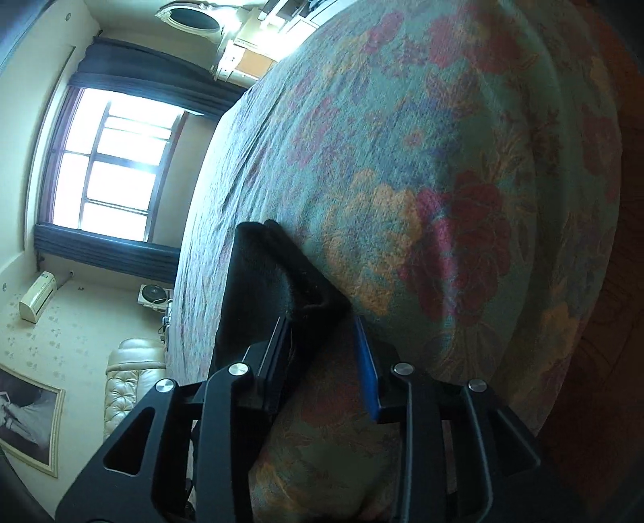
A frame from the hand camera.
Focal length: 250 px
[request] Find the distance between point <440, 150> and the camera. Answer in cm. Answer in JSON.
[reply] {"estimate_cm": 10.2}
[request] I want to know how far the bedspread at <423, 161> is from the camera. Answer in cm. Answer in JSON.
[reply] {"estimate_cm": 11.0}
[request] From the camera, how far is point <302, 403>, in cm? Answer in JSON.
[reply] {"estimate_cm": 14.8}
